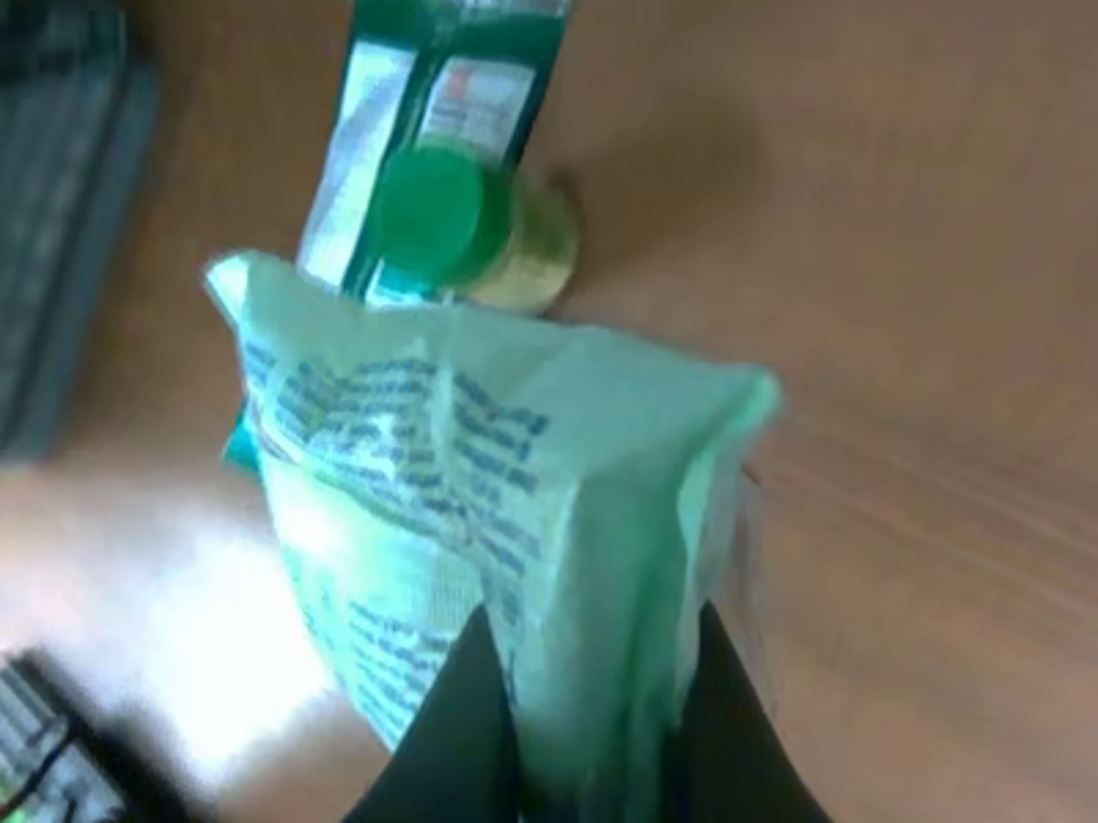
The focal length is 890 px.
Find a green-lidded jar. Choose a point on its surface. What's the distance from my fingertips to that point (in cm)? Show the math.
Where the fingertips would meet: pixel (577, 654), depth: about 9.5 cm
Green-lidded jar: pixel (473, 234), depth: about 37.3 cm
Ahead = object depth - fingertip depth = 37.3 - 9.5 = 27.8 cm
Right of the fingertips: about -4.4 cm
Down from the fingertips: about -7.4 cm
Total distance = sqrt(ahead^2 + right^2 + down^2) = sqrt(27.8^2 + (-4.4)^2 + (-7.4)^2) = 29.1 cm
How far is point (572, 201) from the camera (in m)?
0.45
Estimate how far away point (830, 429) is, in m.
0.37
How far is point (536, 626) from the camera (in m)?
0.07
